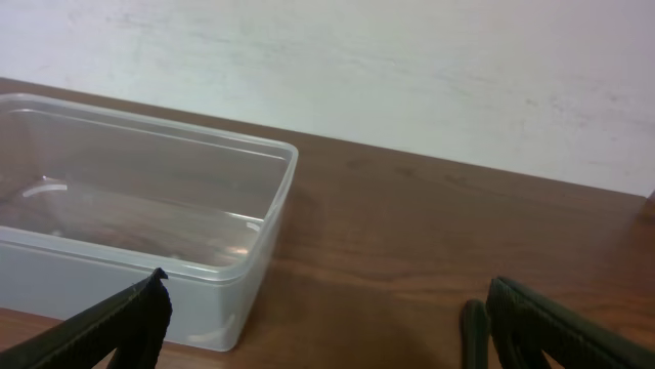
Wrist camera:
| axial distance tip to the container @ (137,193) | 0.27 m |
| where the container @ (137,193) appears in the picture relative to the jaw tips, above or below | above |
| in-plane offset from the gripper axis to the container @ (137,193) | left: 0.22 m; down: 0.10 m |
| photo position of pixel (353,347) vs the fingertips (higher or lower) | lower |
